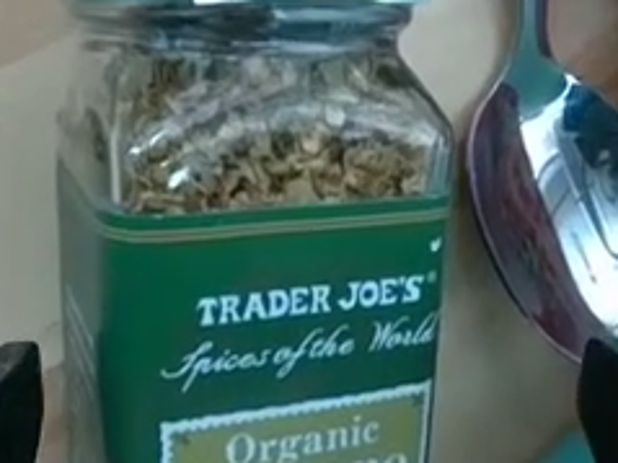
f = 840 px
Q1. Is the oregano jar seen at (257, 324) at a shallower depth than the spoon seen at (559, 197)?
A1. Yes.

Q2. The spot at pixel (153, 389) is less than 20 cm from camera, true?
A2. Yes.

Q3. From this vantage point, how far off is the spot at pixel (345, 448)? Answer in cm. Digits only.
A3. 9.4

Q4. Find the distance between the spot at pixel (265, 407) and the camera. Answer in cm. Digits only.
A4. 8.8

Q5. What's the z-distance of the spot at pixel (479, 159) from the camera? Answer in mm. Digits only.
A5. 139

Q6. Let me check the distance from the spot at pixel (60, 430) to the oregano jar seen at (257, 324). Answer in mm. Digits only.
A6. 60

